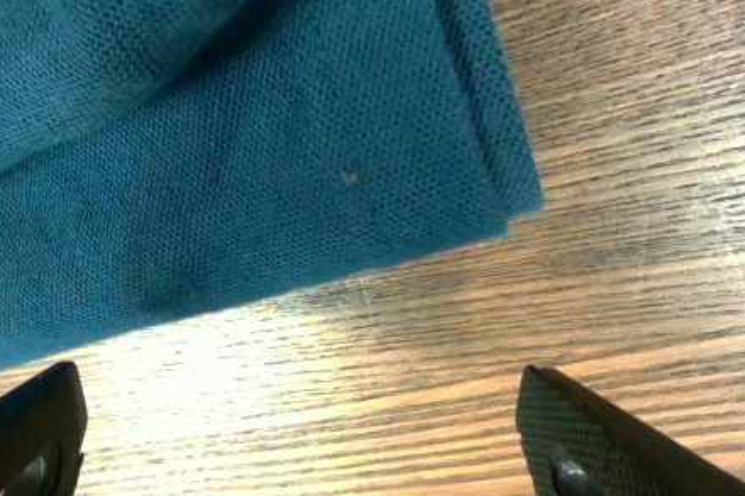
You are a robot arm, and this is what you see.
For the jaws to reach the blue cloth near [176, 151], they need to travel 2 cm left, 4 cm up and 2 cm forward.
